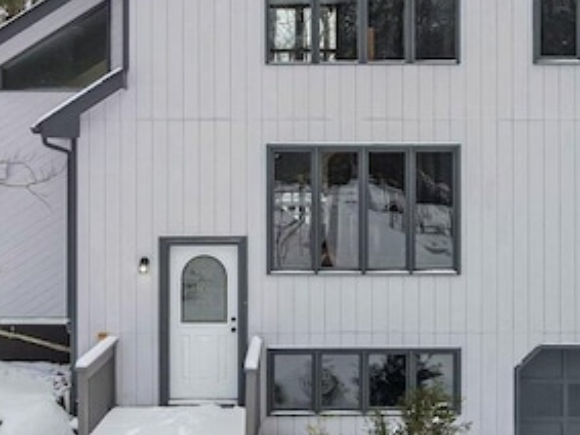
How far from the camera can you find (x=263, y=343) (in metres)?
11.3

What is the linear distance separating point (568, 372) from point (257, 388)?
384 cm

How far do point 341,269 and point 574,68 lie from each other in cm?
356

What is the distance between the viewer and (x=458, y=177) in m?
11.3

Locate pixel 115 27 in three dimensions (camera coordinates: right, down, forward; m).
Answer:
(-2.16, -2.35, 12.13)

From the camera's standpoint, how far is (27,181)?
13.3 m

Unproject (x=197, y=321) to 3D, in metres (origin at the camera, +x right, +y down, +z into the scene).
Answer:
(-1.06, 1.18, 11.48)

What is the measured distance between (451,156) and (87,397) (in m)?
4.78

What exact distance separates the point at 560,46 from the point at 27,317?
779cm

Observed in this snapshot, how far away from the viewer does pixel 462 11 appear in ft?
36.6

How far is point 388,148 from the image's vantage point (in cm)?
1126

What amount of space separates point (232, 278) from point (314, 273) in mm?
942

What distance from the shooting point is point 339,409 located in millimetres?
11497

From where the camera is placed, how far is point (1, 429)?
10.8 metres

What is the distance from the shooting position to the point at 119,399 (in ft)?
37.6

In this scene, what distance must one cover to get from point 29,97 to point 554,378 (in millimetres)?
7563

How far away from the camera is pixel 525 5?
440 inches

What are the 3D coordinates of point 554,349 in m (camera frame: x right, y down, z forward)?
(3.11, 1.54, 11.73)
